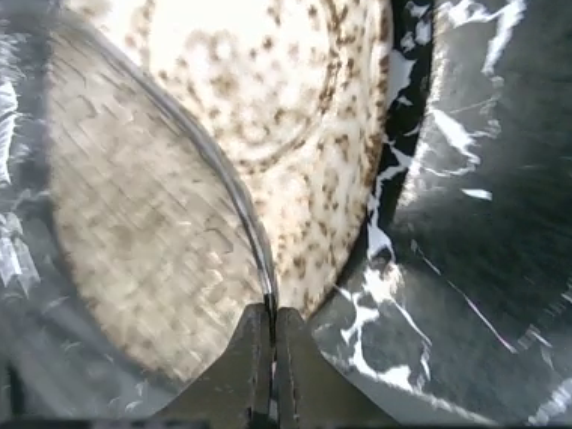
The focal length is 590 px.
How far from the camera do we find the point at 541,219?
0.143 metres

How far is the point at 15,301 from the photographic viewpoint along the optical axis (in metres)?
0.219

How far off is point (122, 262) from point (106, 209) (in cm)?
1.9

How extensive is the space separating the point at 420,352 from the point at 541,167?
62 mm

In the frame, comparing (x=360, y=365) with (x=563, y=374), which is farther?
(x=360, y=365)

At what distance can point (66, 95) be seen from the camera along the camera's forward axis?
191mm

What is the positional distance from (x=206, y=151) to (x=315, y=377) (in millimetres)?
96

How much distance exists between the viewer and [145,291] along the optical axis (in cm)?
20.0

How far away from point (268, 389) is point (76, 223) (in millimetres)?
139

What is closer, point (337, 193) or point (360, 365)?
point (337, 193)

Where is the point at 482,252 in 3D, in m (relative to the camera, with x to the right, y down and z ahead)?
(0.051, 0.010, 0.152)

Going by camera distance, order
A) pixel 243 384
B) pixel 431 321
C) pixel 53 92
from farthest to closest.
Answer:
pixel 53 92
pixel 431 321
pixel 243 384

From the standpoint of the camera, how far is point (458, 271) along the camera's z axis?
0.157 metres

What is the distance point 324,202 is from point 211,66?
5.2 centimetres

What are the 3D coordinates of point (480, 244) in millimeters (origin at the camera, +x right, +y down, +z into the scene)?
(50, 8, 152)

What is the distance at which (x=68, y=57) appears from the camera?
0.187m

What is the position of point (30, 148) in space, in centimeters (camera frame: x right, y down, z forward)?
(-8.9, -2.3, 20.4)

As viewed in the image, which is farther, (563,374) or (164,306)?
(164,306)

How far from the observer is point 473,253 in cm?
15.3

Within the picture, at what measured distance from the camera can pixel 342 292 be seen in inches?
6.95

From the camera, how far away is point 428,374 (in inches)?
6.65

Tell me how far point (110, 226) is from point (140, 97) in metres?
0.048

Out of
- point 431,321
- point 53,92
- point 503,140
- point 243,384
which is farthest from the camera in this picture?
point 53,92
